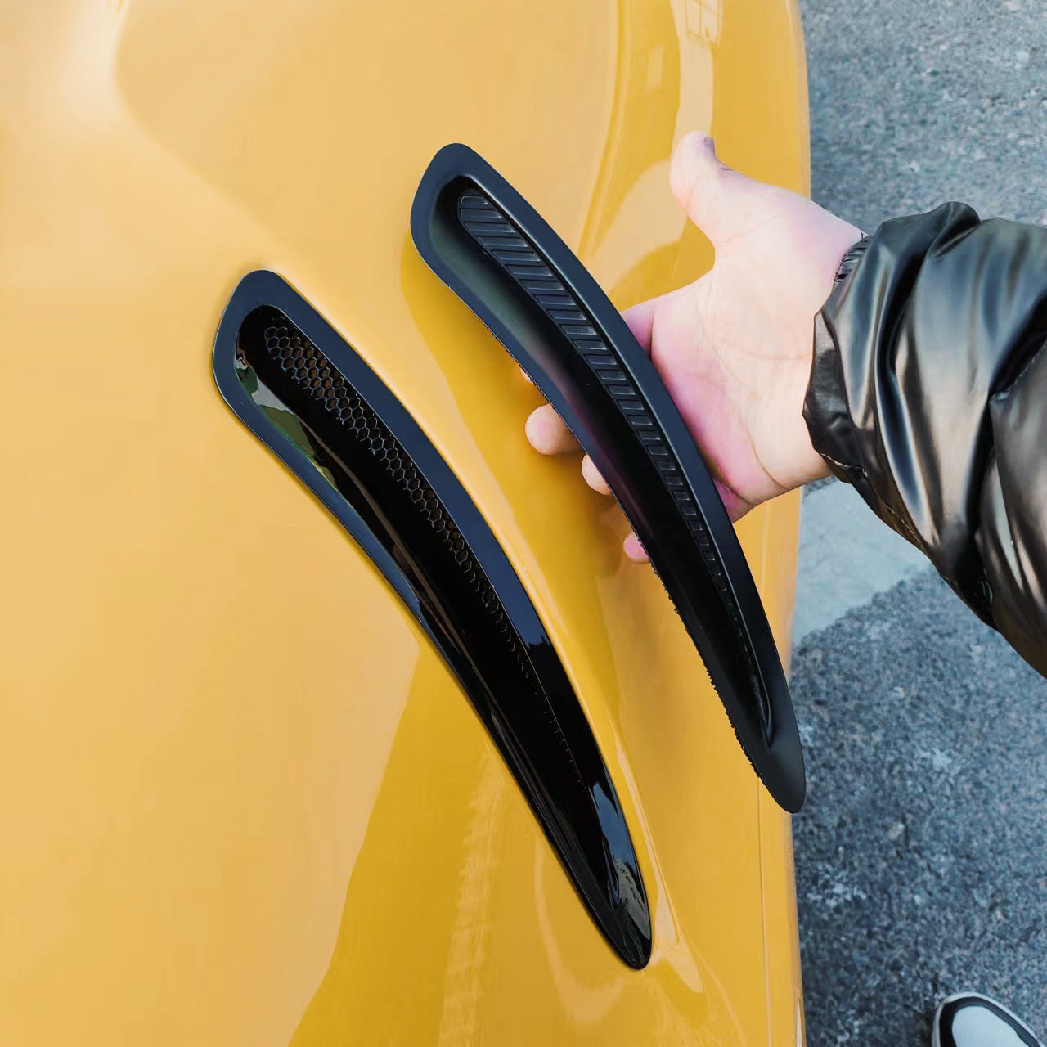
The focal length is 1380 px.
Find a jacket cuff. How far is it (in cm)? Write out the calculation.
Position in the image: (833, 384)
Edges: (833, 472), (853, 244)
Size in the image = √((853 − 833)² + (472 − 244)²) = 229 px
Actual size ≈ 9.5 cm
Distance = focal length × actual size ÷ size in the image = 1380 × 9.5 ÷ 229 = 57.2 cm
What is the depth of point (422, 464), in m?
0.52
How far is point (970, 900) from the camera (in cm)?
82.6
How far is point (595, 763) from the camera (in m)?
0.52
